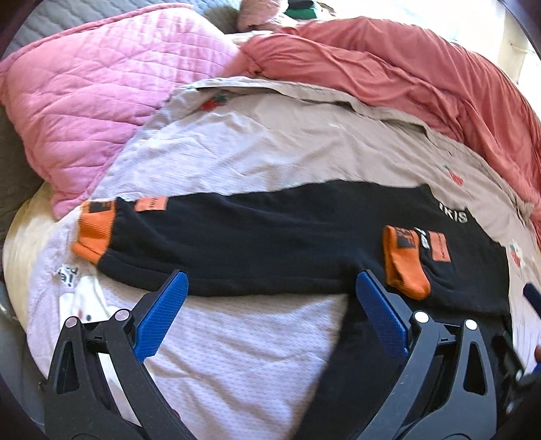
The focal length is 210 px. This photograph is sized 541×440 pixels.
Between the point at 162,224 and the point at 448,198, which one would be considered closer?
the point at 162,224

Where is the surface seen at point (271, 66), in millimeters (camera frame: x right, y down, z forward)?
(7, -434, 492)

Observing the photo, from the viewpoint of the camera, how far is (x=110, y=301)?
0.148m

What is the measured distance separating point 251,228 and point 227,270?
0.054 m

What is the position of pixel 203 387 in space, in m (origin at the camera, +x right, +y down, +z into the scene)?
(-0.054, 0.140, 0.121)

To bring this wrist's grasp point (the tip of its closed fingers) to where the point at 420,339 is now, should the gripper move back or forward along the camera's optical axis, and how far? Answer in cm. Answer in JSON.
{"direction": "back", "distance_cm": 8.1}

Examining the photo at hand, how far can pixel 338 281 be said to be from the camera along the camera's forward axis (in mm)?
184

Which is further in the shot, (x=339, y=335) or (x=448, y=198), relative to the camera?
(x=448, y=198)

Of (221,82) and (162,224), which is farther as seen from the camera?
(221,82)

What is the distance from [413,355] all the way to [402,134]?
510 millimetres

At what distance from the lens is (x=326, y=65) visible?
419mm

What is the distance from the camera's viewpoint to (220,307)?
16.8cm

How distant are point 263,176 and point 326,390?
0.835ft

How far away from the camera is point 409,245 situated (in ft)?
0.668

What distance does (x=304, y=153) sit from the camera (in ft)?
1.012

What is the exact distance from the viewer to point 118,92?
0.262 metres

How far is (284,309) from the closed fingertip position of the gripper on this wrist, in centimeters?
6.5

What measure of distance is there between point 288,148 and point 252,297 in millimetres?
229

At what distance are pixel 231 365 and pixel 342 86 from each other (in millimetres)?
566

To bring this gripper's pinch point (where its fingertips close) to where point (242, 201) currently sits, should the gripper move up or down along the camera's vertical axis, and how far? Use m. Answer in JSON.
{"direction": "up", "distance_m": 0.053}

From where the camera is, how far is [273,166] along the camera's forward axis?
0.943 feet

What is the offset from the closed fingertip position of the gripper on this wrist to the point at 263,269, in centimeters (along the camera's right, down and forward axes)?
(-0.5, 1.4, 5.7)

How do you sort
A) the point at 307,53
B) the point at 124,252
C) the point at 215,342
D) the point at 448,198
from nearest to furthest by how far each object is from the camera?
the point at 215,342 < the point at 124,252 < the point at 448,198 < the point at 307,53

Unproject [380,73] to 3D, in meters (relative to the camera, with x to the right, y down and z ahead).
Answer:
(0.297, -0.381, 0.399)

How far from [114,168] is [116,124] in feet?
0.302

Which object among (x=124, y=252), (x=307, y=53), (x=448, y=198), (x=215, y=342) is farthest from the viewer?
(x=307, y=53)

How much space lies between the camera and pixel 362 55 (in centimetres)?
39.5
